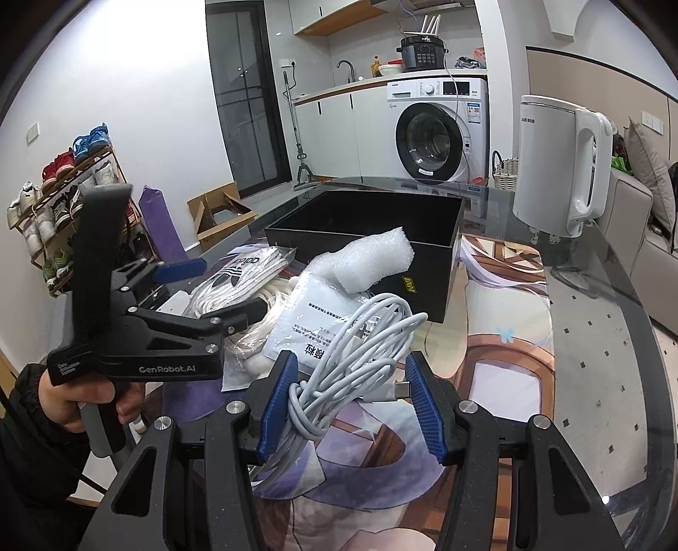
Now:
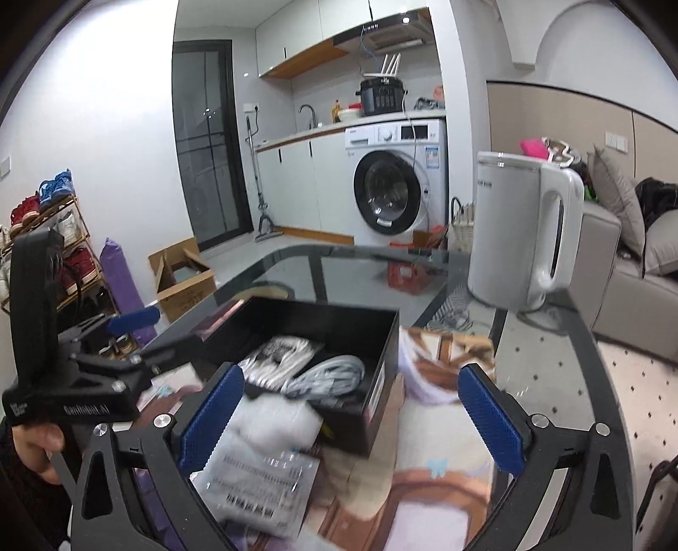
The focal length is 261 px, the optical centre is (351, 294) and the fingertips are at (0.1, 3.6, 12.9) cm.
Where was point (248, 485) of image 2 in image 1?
[331, 333]
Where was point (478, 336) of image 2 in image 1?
[526, 246]
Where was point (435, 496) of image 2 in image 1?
[507, 359]
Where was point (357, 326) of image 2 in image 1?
[429, 212]
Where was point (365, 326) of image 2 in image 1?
[436, 210]
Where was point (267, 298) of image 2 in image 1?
[341, 191]
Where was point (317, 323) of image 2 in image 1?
[389, 210]
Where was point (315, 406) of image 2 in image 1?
[408, 238]
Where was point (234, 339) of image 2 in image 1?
[309, 224]
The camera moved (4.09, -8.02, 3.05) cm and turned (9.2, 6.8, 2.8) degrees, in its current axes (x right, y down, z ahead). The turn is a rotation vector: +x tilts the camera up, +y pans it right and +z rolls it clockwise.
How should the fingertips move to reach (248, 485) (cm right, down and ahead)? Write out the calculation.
In image 1: (331, 333)
Lens distortion: too large to triangulate
Depth ≈ 13.6 cm
Right of the camera ≈ -7.3 cm
Down from the camera ≈ 13.5 cm
From the fingertips = (right, down, depth) - fingertips = (-7.3, 13.5, 13.6) - (0.1, 3.6, 12.9) = (-7.4, 9.9, 0.7) cm
Between the fingers? no
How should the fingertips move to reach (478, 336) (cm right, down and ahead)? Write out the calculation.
In image 1: (526, 246)
Lens distortion: too large to triangulate
Depth ≈ 29.7 cm
Right of the camera ≈ 16.0 cm
Down from the camera ≈ 5.4 cm
From the fingertips = (right, down, depth) - fingertips = (16.0, 5.4, 29.7) - (0.1, 3.6, 12.9) = (15.9, 1.8, 16.8) cm
Between the fingers? no
